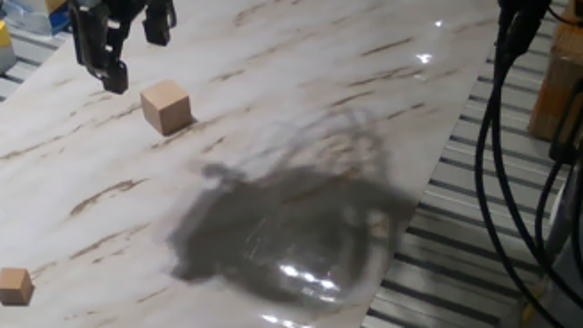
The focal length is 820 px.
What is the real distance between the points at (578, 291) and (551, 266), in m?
0.037
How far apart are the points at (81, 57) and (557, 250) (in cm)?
46.4
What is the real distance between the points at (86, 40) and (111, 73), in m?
0.052
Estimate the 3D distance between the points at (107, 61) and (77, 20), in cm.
5.4
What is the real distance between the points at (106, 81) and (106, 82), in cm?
0.5
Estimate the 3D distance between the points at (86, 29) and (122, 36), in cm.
4.1
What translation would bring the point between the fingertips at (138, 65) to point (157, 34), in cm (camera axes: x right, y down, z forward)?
1.8, -3.6, 1.8
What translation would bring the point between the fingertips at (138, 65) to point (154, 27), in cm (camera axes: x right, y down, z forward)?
1.5, -4.2, 1.3
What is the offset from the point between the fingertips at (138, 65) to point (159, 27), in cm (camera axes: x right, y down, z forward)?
2.1, -4.1, 0.9
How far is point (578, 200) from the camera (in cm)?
71.0
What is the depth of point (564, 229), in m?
0.713
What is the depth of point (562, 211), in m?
0.730
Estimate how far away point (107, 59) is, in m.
0.781
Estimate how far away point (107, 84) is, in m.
0.809
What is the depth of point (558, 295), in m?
0.703
